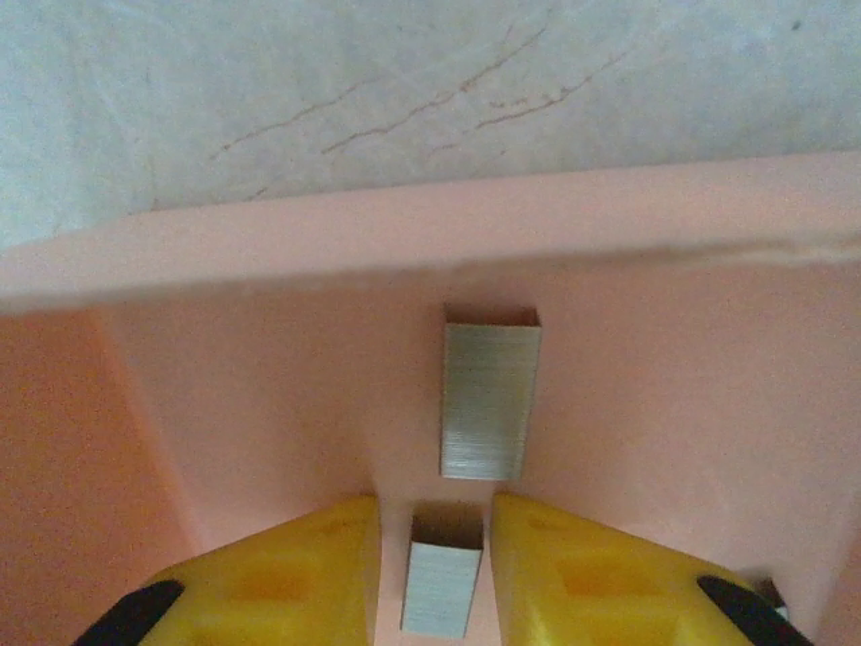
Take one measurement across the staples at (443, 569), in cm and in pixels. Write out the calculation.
Physical size ≈ 1.2 cm
Edges: (407, 565), (477, 573)
Apparent size = √((477 - 407)² + (573 - 565)²) = 70 px
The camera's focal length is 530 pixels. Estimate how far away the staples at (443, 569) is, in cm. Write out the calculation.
Depth = focal length × physical size / apparent size = 530 × 1.2 / 70 = 9.1 cm
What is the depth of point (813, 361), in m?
0.075
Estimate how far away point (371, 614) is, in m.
0.082
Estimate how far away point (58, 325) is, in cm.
7.2
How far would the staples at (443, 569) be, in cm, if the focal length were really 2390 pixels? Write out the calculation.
Depth = focal length × physical size / apparent size = 2390 × 1.2 / 70 = 41.0 cm
